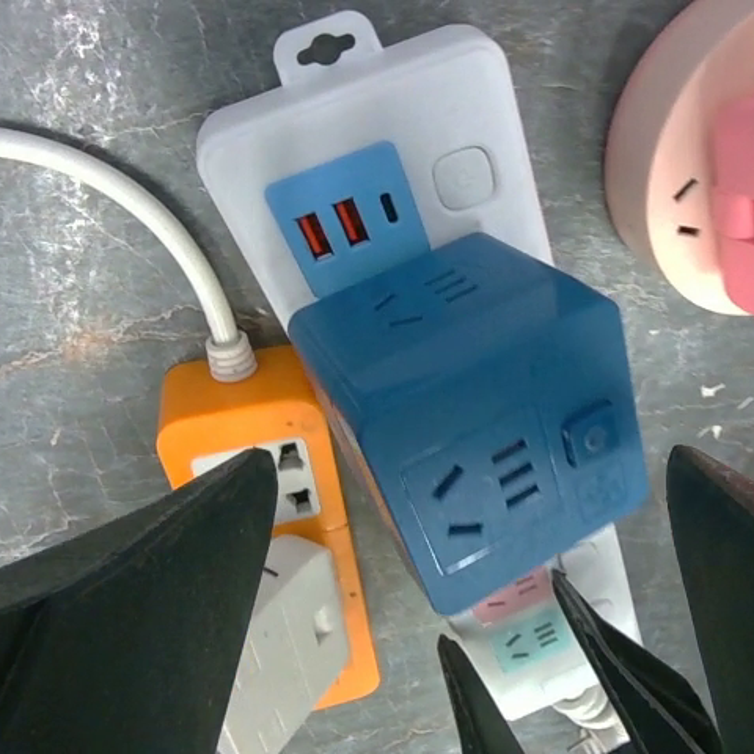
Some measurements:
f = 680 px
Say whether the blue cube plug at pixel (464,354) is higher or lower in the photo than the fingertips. Higher.
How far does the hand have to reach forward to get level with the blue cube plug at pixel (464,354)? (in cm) Roughly 0.7 centimetres.
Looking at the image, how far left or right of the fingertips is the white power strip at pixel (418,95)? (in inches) 0.5 inches to the left.
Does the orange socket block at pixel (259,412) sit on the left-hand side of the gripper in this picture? Yes.
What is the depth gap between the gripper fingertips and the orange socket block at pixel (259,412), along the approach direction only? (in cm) Roughly 3.7 centimetres.
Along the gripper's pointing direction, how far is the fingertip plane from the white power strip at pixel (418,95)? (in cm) Roughly 7.4 centimetres.
